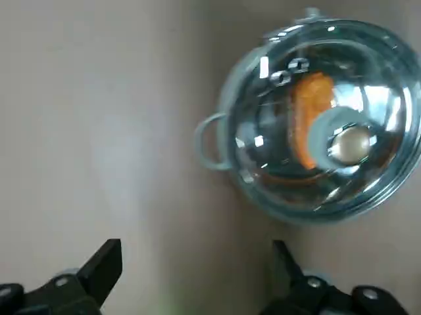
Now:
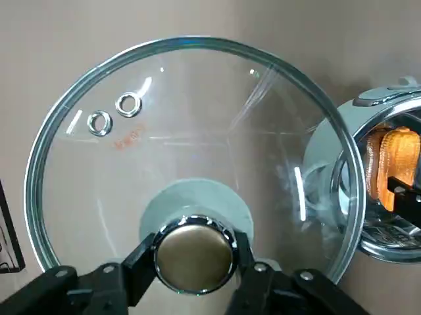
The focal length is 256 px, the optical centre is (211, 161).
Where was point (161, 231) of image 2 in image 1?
moved
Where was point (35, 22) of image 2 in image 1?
out of view
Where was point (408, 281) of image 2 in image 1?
[340, 243]
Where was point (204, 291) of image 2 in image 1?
moved
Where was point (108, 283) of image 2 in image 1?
on the gripper
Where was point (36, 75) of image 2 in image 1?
out of view
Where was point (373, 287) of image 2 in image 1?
[306, 250]
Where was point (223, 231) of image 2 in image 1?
moved
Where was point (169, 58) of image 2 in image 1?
out of view
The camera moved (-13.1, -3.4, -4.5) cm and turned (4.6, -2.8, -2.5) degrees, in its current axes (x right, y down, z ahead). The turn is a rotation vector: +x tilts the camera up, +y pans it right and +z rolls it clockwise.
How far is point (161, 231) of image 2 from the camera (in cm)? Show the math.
Match in image 1: it moved, so can't triangulate
Estimated depth ≈ 12.5 cm
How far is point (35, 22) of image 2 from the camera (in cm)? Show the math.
Match in image 1: out of view, so can't triangulate
Estimated depth ≈ 42.9 cm
